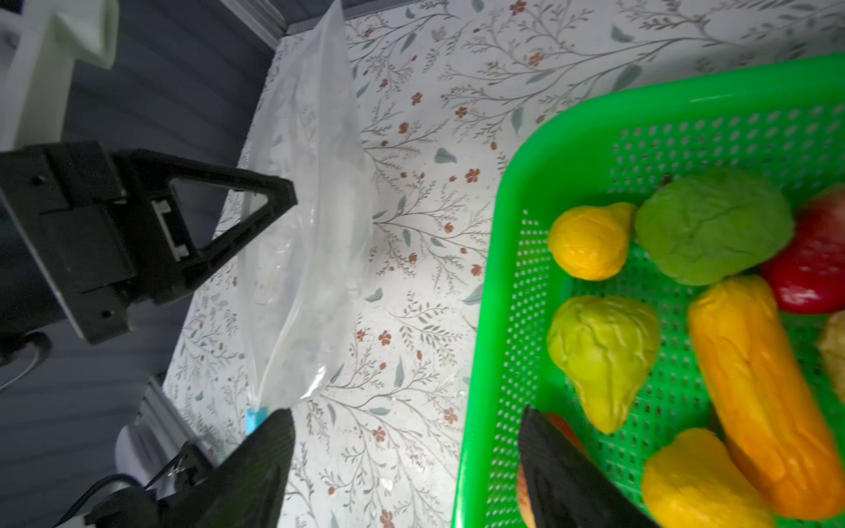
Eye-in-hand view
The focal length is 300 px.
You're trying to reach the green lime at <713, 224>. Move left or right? Right
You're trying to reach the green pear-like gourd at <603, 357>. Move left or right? Right
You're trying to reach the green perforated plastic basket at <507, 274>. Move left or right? Right
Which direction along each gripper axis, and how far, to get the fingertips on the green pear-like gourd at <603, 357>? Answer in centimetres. 12.4 cm right, then 4.8 cm down, then 7.5 cm forward
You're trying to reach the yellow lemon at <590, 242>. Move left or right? Right
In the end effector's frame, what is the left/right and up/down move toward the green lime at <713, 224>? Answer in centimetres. 17.6 cm right, then 2.7 cm up
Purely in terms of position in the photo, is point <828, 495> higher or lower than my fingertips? Lower
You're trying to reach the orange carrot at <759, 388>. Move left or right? Right
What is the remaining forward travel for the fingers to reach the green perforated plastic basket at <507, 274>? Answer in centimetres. 11.3 cm
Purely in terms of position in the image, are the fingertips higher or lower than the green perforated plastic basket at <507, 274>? Lower
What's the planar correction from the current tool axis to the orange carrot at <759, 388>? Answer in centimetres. 19.8 cm right, then 4.8 cm down
